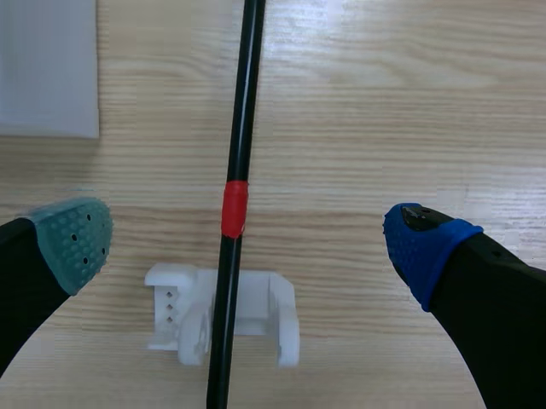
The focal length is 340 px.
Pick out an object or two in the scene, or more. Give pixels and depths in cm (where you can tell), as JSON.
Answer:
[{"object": "rod", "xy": [240, 128], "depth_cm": 18.2}, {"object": "white holder", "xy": [254, 305], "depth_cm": 20.3}, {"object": "red band", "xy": [235, 209]}]

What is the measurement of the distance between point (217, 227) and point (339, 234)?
0.079 metres

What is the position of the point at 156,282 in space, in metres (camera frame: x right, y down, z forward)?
(-0.071, 0.046, 0.193)

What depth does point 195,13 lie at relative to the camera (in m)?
0.200

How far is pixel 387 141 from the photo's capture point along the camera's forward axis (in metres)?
0.211

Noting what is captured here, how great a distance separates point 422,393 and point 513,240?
0.121 meters

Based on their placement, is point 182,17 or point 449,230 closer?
point 449,230

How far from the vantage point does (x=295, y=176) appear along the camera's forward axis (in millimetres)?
211

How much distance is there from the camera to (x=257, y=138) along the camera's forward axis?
208mm

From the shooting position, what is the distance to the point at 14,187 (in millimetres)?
207

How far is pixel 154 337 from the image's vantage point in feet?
0.685

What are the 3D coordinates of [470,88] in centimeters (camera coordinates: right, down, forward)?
(12.2, -7.3, 20.9)

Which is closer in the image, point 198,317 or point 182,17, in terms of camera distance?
point 198,317

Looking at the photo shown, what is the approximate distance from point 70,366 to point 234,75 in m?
0.220

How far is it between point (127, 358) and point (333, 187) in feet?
0.582

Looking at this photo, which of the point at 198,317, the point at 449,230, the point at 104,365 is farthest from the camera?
the point at 104,365

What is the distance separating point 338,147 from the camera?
0.690ft

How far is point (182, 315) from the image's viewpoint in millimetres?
201
